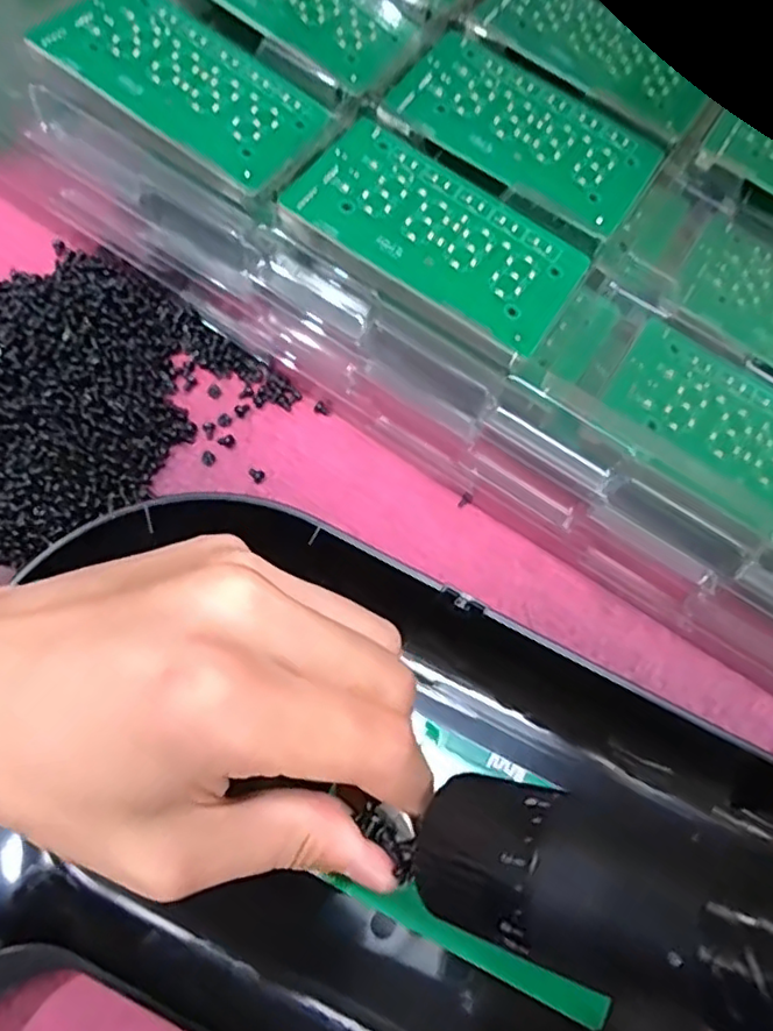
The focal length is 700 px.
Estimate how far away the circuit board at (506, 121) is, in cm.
28.7
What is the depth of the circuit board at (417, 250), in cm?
26.1
